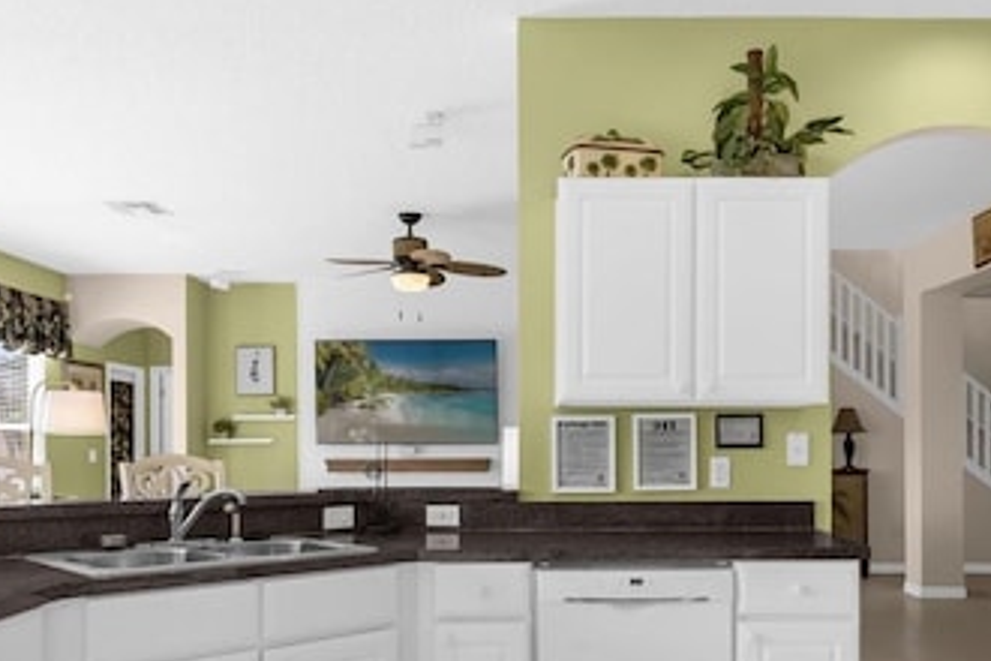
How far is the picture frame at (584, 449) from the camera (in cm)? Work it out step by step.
Edges: (584, 415), (584, 493)
Real size ≈ 28.3 cm
Apparent size = 493 − 415 = 78 px
Focal length ≈ 990 px
Depth = focal length × real size ÷ apparent size = 990 × 28.3 ÷ 78 = 359.2 cm
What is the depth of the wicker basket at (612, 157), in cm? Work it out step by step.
Edges: (562, 155), (663, 155)
Real size ≈ 33.5 cm
Apparent size = 663 − 562 = 101 px
Depth = focal length × real size ÷ apparent size = 990 × 33.5 ÷ 101 = 328.4 cm
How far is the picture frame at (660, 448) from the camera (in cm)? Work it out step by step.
Edges: (664, 413), (664, 492)
Real size ≈ 28.5 cm
Apparent size = 492 − 413 = 79 px
Depth = focal length × real size ÷ apparent size = 990 × 28.5 ÷ 79 = 357.2 cm
